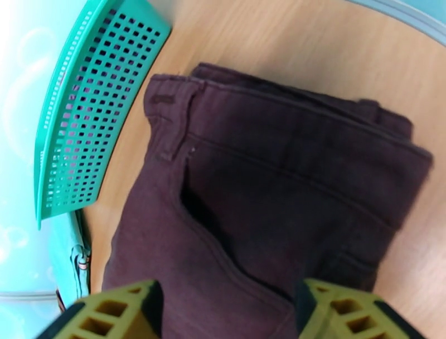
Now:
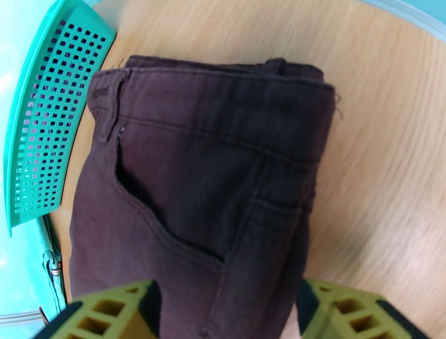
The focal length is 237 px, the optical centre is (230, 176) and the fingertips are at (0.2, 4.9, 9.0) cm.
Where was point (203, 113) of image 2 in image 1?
[295, 153]
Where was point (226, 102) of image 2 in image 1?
[323, 147]
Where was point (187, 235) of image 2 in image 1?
[258, 273]
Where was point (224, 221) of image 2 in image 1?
[303, 267]
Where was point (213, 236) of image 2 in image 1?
[288, 279]
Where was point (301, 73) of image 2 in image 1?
[398, 125]
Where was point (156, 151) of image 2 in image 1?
[233, 183]
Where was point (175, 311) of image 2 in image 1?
[226, 336]
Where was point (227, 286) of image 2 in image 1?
[290, 323]
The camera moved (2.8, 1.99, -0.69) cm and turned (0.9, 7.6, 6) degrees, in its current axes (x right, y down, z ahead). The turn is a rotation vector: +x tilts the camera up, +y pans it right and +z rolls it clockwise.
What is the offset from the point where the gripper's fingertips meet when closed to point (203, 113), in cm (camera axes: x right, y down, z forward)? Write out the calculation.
In image 1: (295, 153)
Lens distortion: small
With the camera's turn undone = (295, 153) rotated by (-0.9, -7.6, -6) degrees = (260, 152)
Disparity in x = 260 − 203 = 57 px
Pixels from centre = 260 − 230 = 30 px
Depth = (focal length × move right − pixels from centre × move ahead) / disparity = (237 × 2.8 − 30 × (-0.69)) / 57 = (663.6 − (-20.7)) / 57 = 684.3 / 57 = 12.0 cm
Right of the camera = (x − centre x) × depth / focal length = (203 − 230) × 12.0 / 237 = -1.4 cm
Down from the camera = (y − centre y) × depth / focal length = (113 − 176) × 12.0 / 237 = -3.2 cm
Offset = (right, down, depth) − fingertips = (-1.4, -3.2, 12.0) − (0.2, 4.9, 9.0) = (-1.6, -8.1, 3.0) cm
Between the fingers? no
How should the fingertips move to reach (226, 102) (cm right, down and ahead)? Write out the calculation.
In image 1: (323, 147)
Lens distortion: too large to triangulate
Depth by eye ≈ 10.7 cm
Right of the camera = (x − centre x) × depth / focal length = (226 − 230) × 10.7 / 237 = -0.2 cm
Down from the camera = (y − centre y) × depth / focal length = (102 − 176) × 10.7 / 237 = -3.3 cm
Offset = (right, down, depth) − fingertips = (-0.2, -3.3, 10.7) − (0.2, 4.9, 9.0) = (-0.4, -8.2, 1.7) cm
Between the fingers? no
